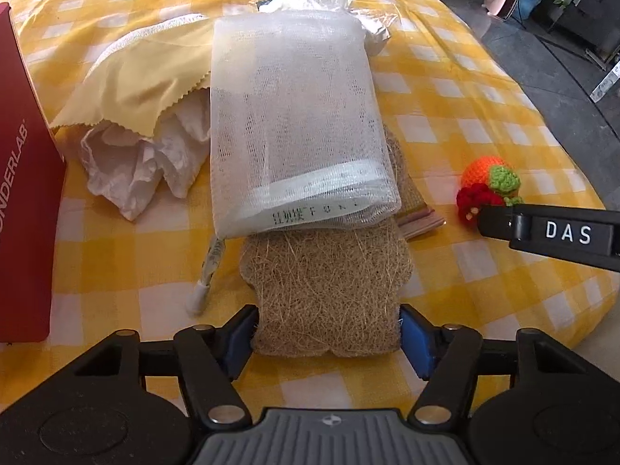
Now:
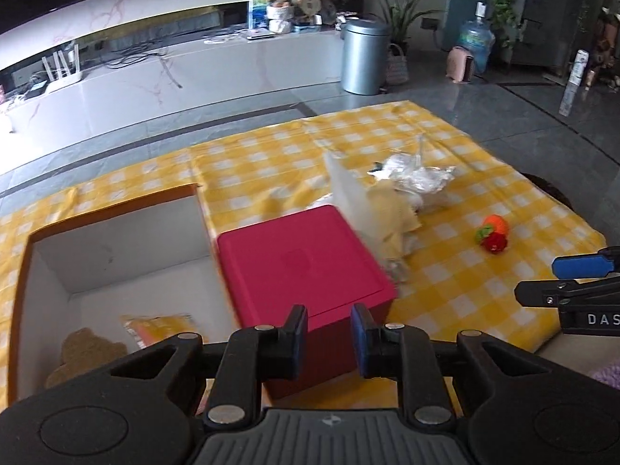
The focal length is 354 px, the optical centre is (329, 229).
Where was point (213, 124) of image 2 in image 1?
out of view
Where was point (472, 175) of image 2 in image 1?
[447, 67]
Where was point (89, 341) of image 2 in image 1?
out of view
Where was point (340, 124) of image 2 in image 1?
out of view
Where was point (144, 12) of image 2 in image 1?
out of view
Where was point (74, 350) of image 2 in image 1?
out of view
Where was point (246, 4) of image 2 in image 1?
out of view
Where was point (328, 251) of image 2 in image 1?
out of view
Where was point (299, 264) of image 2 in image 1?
out of view
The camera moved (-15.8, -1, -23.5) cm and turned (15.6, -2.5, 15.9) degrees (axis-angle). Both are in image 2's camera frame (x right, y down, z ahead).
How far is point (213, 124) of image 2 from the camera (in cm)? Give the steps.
In image 1: out of view, so can't triangulate
Depth by eye ≈ 152.7 cm
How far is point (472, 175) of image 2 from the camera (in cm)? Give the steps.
In image 1: (447, 67)
Lens distortion: too large to triangulate
Depth by eye ≈ 59.8 cm
